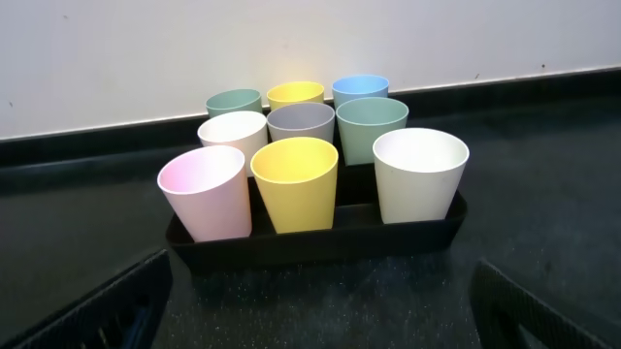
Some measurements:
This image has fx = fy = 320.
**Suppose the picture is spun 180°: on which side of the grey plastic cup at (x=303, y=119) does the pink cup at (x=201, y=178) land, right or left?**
right

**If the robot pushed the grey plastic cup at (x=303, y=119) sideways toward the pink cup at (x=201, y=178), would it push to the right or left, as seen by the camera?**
left

